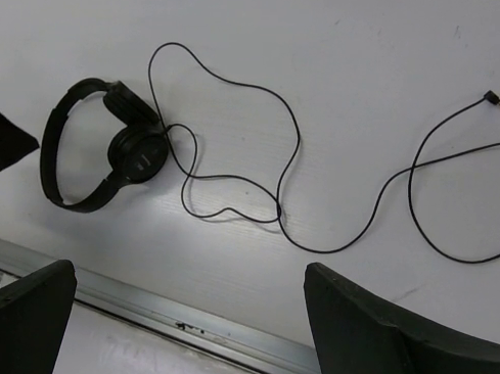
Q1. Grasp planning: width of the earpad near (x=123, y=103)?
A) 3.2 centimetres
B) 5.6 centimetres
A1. A

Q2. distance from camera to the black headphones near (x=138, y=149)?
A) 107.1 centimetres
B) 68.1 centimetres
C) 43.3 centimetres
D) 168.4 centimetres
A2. C

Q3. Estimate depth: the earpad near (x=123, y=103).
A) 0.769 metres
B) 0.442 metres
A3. B

